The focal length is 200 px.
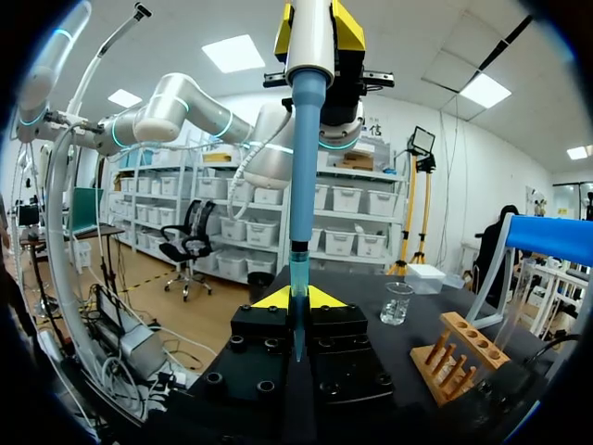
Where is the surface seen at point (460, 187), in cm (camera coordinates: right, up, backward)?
(228.1, 40.8, -206.4)

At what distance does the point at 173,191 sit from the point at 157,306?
1460 millimetres

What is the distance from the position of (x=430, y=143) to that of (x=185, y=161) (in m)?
2.805

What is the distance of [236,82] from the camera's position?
2214 millimetres

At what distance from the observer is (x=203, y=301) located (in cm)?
156.5

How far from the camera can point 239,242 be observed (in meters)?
1.952

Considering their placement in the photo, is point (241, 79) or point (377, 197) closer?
point (377, 197)

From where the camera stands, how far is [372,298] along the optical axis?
18.76 inches

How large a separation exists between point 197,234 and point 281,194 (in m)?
0.934

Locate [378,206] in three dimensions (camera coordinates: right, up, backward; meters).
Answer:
(0.755, 0.099, -1.787)

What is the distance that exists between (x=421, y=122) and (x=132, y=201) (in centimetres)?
455.0

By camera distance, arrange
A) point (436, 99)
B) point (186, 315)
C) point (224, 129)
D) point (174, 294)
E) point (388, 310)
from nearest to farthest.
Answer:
point (388, 310)
point (224, 129)
point (186, 315)
point (174, 294)
point (436, 99)

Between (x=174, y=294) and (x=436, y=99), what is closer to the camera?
(x=174, y=294)

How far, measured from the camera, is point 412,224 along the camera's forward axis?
7.061ft

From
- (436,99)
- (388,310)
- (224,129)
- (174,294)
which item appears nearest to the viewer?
(388,310)

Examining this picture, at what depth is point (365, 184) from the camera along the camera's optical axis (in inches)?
87.00

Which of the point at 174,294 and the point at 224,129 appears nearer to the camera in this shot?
the point at 224,129

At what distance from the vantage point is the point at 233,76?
2.045 meters

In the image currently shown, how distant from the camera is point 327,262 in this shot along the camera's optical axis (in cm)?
210.6

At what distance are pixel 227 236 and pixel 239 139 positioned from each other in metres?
1.563

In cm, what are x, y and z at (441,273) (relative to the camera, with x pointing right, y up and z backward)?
(45.2, -18.4, -48.8)

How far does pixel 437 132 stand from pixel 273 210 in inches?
99.87

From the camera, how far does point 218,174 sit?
97.99 inches
